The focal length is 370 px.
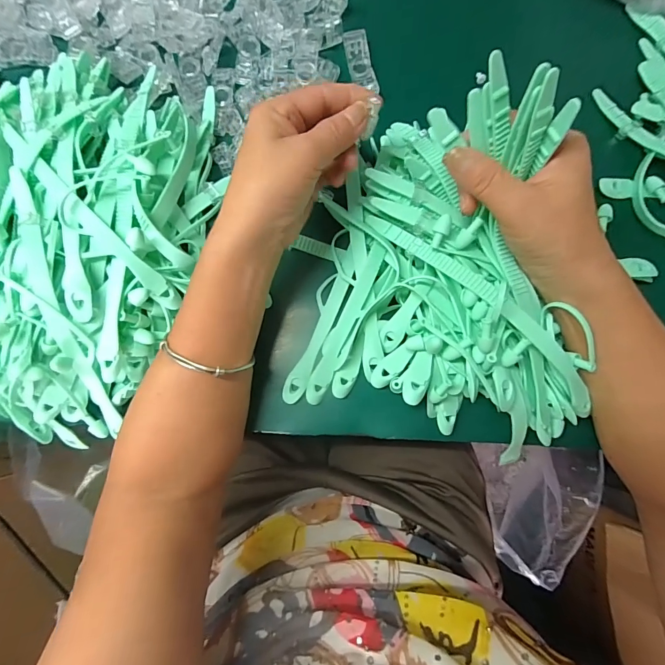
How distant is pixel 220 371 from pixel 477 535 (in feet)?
1.162

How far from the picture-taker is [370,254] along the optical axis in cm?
28.9

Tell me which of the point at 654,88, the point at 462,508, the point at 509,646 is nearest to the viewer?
the point at 509,646

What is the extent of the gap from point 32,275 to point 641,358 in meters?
0.408

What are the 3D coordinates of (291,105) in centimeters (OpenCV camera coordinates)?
(-2.6, -14.0, 22.9)

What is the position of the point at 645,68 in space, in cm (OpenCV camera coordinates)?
(25.5, -21.5, 31.2)

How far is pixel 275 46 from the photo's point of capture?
0.326 m

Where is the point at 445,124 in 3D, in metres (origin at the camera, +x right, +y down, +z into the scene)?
(0.067, -0.124, 0.224)

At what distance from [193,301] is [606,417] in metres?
0.294

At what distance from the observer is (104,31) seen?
329 millimetres

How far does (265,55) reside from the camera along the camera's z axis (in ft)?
1.073

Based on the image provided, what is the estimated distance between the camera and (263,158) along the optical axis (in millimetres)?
219

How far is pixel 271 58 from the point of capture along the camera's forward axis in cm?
32.7

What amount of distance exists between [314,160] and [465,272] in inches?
4.97

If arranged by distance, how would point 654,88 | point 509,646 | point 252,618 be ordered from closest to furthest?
point 509,646, point 252,618, point 654,88

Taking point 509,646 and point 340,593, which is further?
point 340,593

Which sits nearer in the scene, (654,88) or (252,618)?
(252,618)

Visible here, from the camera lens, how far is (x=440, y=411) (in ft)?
0.923

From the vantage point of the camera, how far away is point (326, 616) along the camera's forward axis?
23.6 cm

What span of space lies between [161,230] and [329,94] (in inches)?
6.08

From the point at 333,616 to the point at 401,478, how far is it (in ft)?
0.631

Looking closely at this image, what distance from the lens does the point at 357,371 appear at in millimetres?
294
